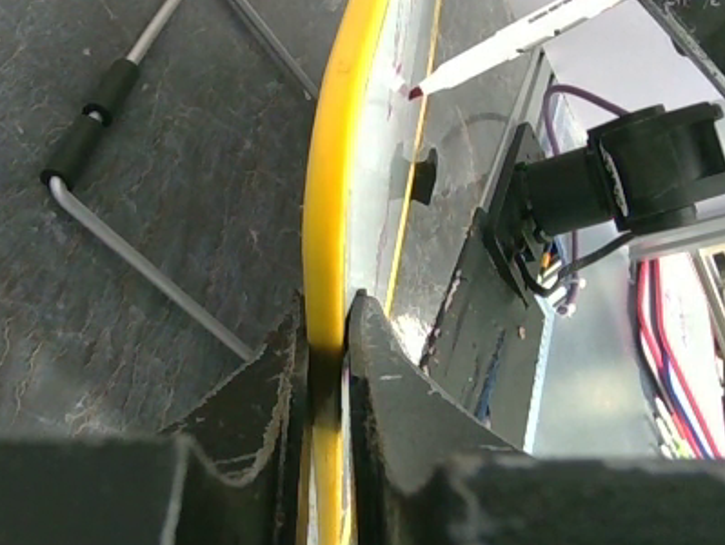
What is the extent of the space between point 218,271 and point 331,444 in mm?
156

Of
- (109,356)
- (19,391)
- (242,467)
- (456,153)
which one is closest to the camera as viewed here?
(242,467)

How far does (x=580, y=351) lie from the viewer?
2.101 ft

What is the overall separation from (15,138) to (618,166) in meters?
0.417

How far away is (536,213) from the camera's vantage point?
561 mm

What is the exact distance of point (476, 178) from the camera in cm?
53.2

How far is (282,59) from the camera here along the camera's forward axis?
0.342 metres

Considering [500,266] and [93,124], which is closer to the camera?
[93,124]

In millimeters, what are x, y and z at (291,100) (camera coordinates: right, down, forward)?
(-35, -84, 343)

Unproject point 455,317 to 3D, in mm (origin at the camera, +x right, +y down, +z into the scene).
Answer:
(56, 27, 440)

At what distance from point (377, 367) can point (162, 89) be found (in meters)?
0.201

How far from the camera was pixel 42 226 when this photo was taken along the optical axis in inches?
8.30

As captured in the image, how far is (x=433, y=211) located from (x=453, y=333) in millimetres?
78

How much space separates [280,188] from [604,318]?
0.514m

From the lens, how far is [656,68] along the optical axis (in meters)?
0.799

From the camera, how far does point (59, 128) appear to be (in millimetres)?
223

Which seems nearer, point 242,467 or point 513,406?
point 242,467

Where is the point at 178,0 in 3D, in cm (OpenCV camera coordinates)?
(-7.6, -11.2, 28.4)

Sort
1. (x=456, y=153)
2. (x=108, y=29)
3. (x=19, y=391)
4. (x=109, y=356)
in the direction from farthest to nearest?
(x=456, y=153), (x=108, y=29), (x=109, y=356), (x=19, y=391)

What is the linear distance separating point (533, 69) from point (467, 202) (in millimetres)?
328

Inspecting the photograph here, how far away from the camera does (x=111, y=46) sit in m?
0.250

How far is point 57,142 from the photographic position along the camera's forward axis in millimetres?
222

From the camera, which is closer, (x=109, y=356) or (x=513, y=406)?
(x=109, y=356)
